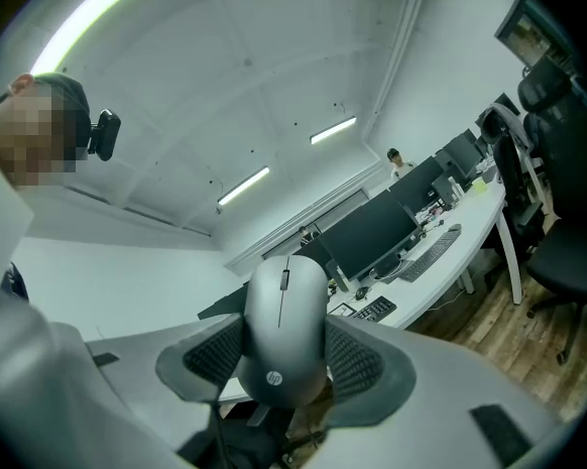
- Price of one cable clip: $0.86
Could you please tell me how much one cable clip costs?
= $0.86
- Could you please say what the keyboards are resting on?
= The keyboards are on the white desk.
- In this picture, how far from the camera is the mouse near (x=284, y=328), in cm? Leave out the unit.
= 10
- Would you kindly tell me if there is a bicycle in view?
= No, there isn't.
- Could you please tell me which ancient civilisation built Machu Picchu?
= Machu Picchu was built by the Inca civilisation.
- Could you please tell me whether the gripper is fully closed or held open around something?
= Held open around an object
